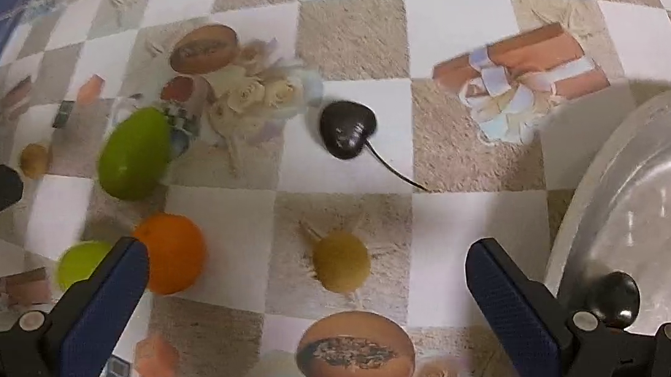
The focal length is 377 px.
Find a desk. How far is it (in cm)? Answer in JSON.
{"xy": [356, 31], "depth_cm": 21.5}
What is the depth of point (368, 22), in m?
0.21
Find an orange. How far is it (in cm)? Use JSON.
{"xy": [170, 253], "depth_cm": 15.9}
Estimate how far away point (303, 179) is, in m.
0.19
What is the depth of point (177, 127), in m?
0.22
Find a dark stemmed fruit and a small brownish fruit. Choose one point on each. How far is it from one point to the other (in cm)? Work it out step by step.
Dark stemmed fruit: at (347, 129), depth ≈ 17.2 cm
Small brownish fruit: at (341, 262), depth ≈ 14.7 cm
Offset in the image plane ≈ 5.4 cm
Depth offset = 17.2 - 14.7 = 2.5 cm
Total distance = √(offset in the image plane² + depth offset²) = √(5.4² + 2.5²) = 6.0 cm
